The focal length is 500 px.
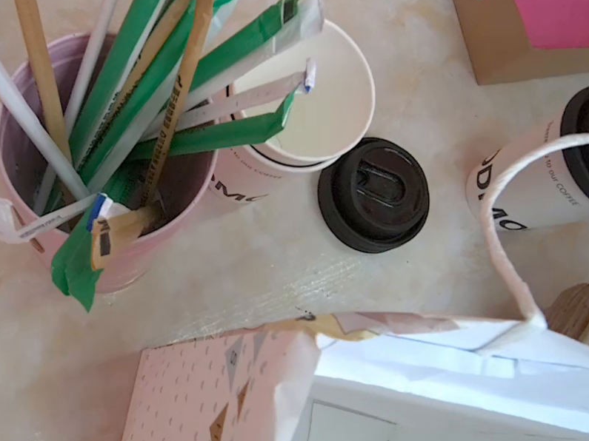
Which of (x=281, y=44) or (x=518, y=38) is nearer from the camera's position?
(x=281, y=44)

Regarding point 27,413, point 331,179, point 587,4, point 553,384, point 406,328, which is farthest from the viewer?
point 587,4

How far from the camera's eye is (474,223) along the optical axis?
498mm

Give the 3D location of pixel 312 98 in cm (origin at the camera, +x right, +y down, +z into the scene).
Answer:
(0.6, -6.8, 31.8)

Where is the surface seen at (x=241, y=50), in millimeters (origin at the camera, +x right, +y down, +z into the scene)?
(-25, -68, 219)

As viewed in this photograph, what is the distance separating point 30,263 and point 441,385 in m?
0.29

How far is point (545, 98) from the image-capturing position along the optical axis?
0.56 meters

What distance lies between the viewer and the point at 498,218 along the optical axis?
480 mm

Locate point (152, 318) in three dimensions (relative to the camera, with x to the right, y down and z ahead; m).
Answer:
(-0.108, 0.069, 0.361)

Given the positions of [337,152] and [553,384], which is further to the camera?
[337,152]

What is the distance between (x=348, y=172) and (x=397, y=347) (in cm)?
29.3

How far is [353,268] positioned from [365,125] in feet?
0.49

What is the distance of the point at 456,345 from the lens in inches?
5.81

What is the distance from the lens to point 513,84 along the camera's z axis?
55.3cm

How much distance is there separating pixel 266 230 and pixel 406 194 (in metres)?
0.11

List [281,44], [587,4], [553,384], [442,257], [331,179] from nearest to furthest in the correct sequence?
[553,384] → [281,44] → [331,179] → [442,257] → [587,4]

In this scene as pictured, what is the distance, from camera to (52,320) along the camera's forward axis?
12.94 inches

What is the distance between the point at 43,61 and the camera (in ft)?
0.69

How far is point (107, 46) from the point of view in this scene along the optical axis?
22.8 centimetres

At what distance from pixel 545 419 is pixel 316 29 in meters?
0.16

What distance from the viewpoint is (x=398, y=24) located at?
1.702 ft

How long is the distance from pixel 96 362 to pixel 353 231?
225 mm

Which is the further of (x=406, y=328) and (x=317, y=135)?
(x=317, y=135)
